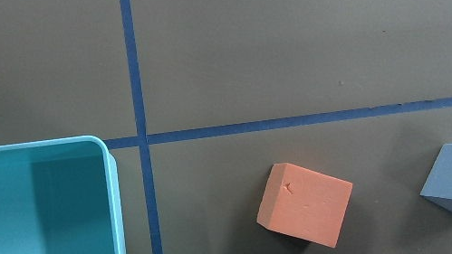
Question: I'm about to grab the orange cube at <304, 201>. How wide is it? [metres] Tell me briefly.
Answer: 0.07m, roughly.

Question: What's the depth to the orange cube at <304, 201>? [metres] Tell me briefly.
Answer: The orange cube at <304, 201> sits about 0.37m away.

